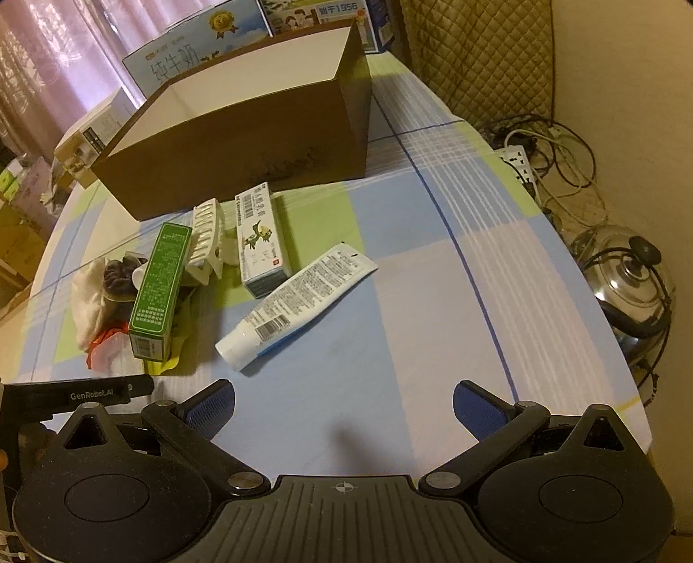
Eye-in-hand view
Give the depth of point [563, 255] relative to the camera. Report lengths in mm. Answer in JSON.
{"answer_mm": 239}
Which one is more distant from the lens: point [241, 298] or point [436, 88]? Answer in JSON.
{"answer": "point [436, 88]"}
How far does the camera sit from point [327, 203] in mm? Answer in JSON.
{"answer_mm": 338}
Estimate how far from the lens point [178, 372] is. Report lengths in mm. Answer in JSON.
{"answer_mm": 270}
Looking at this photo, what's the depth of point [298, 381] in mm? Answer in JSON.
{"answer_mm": 239}
